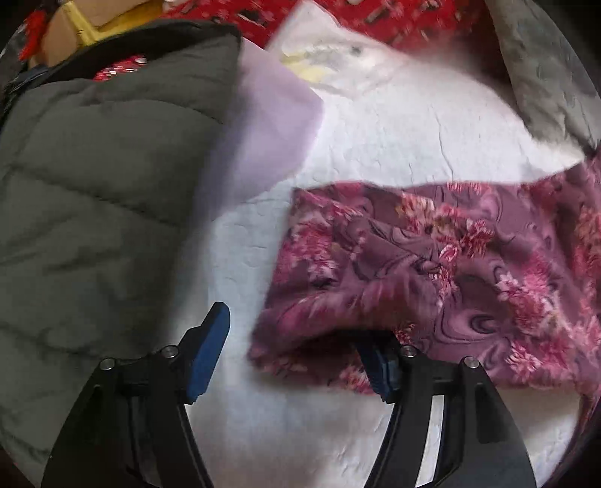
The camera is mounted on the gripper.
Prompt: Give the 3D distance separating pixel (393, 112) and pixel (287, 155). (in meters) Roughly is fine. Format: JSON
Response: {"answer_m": 0.10}

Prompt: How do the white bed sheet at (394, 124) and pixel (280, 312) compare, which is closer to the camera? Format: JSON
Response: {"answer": "pixel (280, 312)"}

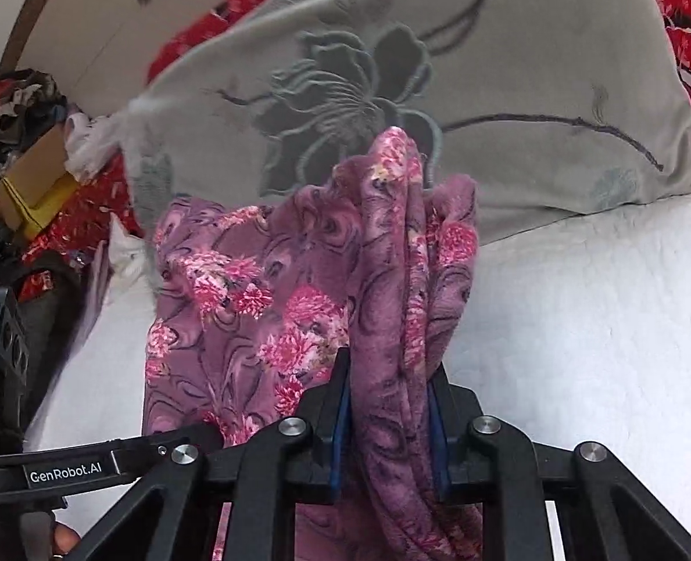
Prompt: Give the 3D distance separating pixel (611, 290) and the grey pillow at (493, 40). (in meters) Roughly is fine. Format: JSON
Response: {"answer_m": 0.18}

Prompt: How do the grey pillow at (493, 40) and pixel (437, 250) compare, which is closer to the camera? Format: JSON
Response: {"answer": "pixel (437, 250)"}

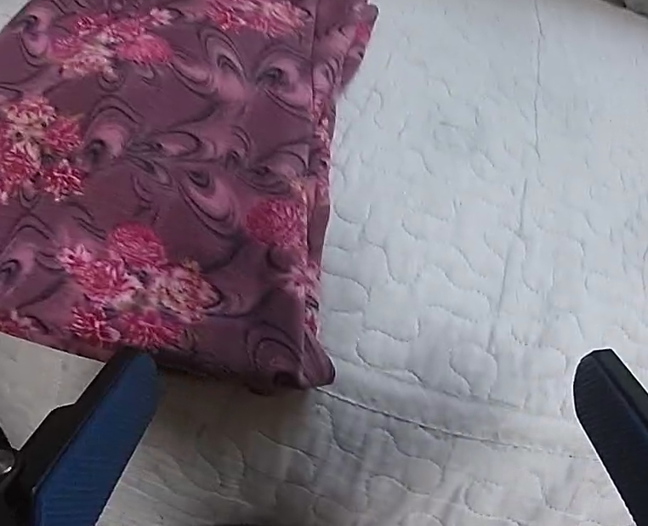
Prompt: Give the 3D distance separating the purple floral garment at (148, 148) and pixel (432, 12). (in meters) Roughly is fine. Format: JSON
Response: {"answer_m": 0.22}

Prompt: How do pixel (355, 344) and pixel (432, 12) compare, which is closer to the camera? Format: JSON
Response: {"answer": "pixel (355, 344)"}

